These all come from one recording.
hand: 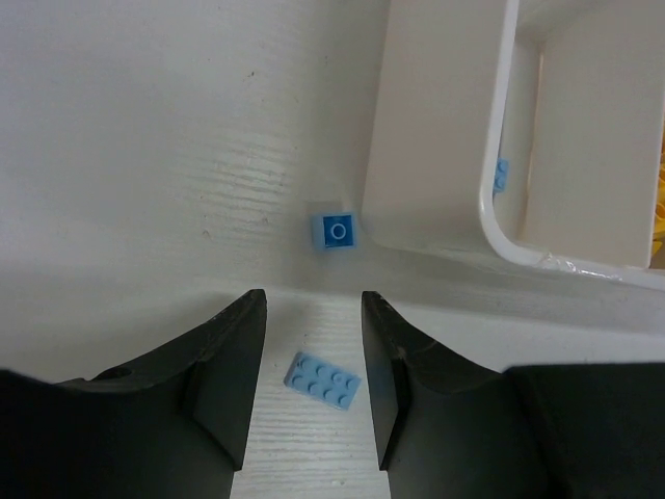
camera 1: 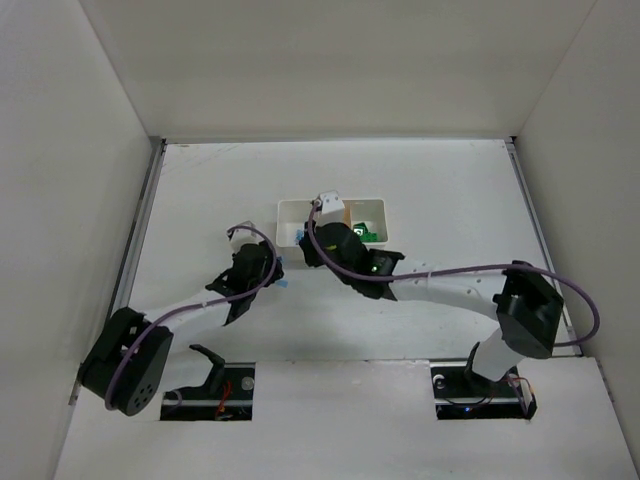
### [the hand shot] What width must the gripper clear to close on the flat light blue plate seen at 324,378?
about 0.6 in

